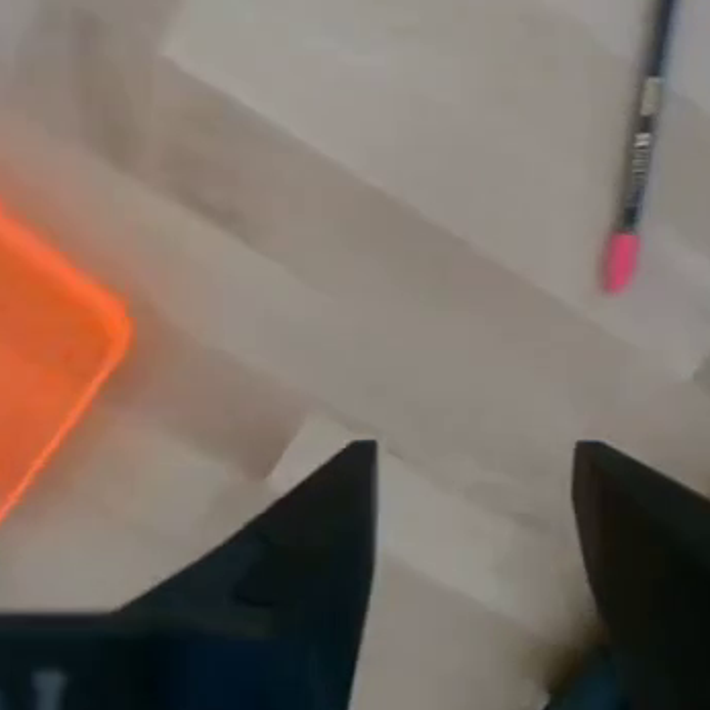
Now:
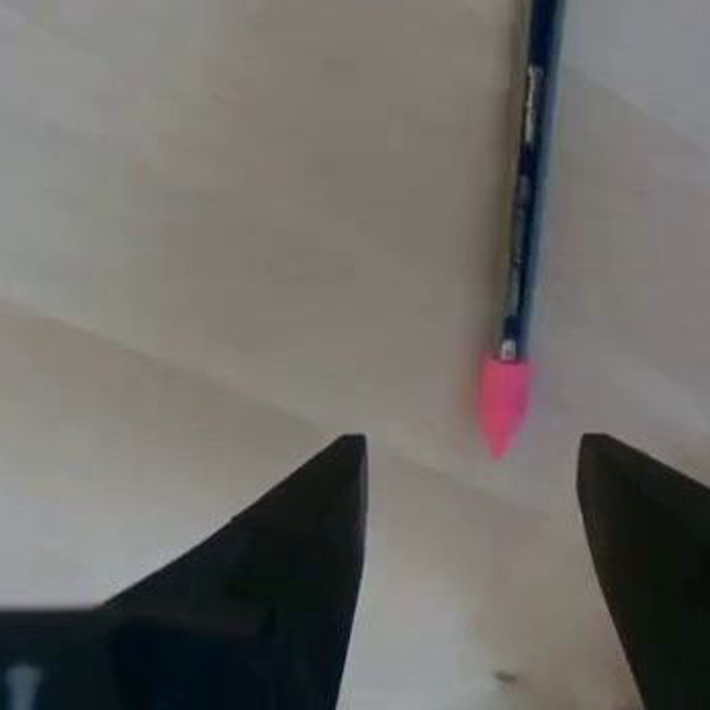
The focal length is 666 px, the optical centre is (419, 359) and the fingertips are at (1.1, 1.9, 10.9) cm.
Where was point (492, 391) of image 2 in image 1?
[616, 252]
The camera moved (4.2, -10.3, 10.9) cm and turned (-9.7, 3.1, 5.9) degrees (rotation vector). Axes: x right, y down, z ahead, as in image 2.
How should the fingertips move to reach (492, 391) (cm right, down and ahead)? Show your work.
Same point in image 1: (616, 252)
Lens distortion: small
Without the rotation = (616, 252) rotated by (9.7, -3.1, -5.9) degrees = (567, 116)
Shift in y = 116 - 391 = -275 px
Pixels from centre = 116 - 359 = -243 px
Depth = (focal length · move down - pixels from centre · move ahead) / shift = (666 · (-10.3) - (-243) · 10.9) / (-275) = (-6859.8 - (-2648.7)) / (-275) = -4211.1 / (-275) = 15.3 cm
Right of the camera = (x - centre x) · depth / focal length = (492 - 419) · 15.3 / 666 = 1.7 cm
Down from the camera = (y - centre y) · depth / focal length = (391 - 359) · 15.3 / 666 = 0.7 cm
Offset = (right, down, depth) - fingertips = (1.7, 0.7, 15.3) - (1.1, 1.9, 10.9) = (0.6, -1.2, 4.4) cm
Between the fingers? no
